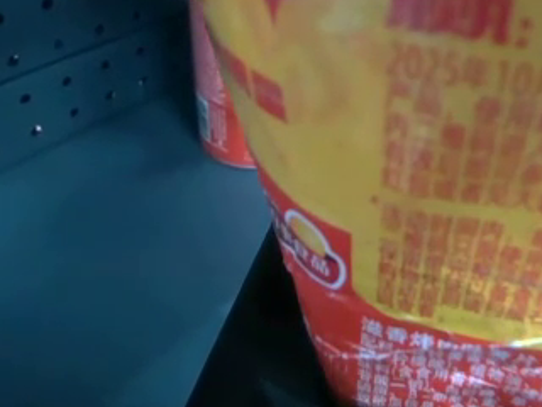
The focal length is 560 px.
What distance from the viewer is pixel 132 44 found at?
1.167 ft

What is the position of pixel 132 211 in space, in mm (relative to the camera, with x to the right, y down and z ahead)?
(-75, 4, 326)

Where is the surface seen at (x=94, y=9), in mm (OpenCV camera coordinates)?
(-97, -109, 325)

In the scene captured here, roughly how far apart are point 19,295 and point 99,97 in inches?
5.18

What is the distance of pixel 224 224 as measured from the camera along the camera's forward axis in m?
0.326

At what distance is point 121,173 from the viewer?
1.131 ft

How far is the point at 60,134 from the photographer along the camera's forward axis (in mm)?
354

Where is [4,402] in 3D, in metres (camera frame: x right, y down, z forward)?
(-0.109, 0.083, 0.253)

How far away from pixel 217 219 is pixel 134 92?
0.112 metres

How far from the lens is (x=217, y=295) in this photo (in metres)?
0.295

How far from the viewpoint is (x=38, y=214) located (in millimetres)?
321

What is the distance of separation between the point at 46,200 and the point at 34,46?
8.3 centimetres

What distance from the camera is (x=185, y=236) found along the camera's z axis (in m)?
0.318

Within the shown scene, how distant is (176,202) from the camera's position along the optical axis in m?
0.334

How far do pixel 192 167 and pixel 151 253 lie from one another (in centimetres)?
6.7

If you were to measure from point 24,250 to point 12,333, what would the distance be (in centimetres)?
4.7

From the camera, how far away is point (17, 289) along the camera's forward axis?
29.0cm
